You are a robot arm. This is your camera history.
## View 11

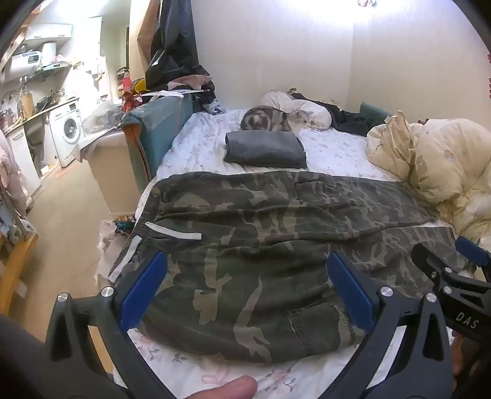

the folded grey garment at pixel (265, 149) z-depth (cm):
61.6
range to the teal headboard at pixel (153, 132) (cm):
48.3
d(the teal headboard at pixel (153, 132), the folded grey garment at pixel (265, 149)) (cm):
36.3
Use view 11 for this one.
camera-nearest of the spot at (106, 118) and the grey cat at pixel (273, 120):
spot at (106, 118)
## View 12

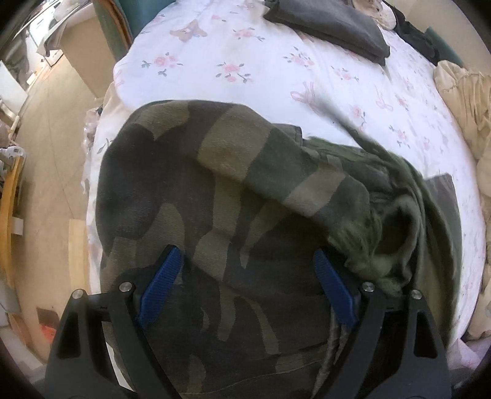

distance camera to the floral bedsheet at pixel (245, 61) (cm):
20.6
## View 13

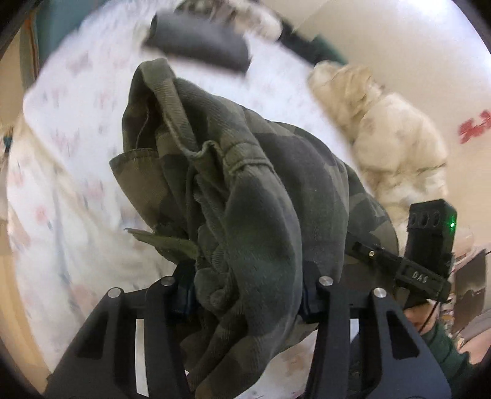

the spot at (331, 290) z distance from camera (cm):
6.8
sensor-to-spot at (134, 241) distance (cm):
18.4
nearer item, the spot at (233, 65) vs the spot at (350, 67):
spot at (233, 65)
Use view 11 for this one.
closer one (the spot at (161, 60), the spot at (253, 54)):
spot at (161, 60)
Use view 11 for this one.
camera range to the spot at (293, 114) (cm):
86.7
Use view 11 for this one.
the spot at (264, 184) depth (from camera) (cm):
52.8
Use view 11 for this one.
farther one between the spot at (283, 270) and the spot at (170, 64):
spot at (170, 64)
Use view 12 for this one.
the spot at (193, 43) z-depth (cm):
19.6
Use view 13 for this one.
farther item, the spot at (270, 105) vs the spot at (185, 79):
spot at (270, 105)
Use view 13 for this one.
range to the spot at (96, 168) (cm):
17.8
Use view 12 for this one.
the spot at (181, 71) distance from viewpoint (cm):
18.7
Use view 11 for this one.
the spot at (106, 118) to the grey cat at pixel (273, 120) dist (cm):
81.9
